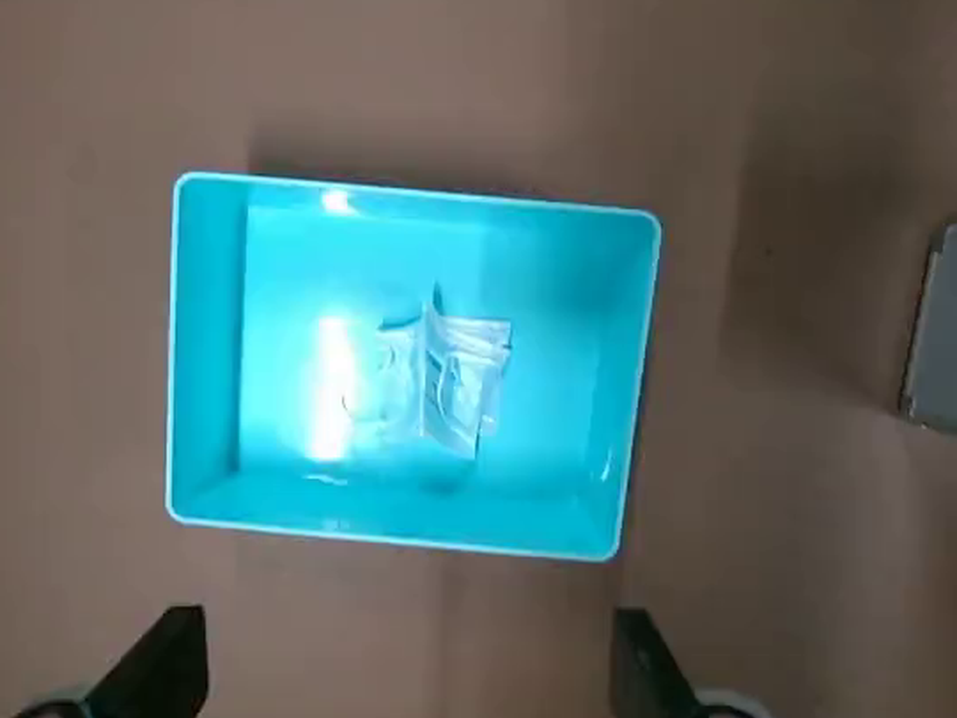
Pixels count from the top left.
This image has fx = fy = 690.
Fingertips to the mask near (427,376), what's the distance? Round it. Don't use digits.
Answer: forty-one centimetres
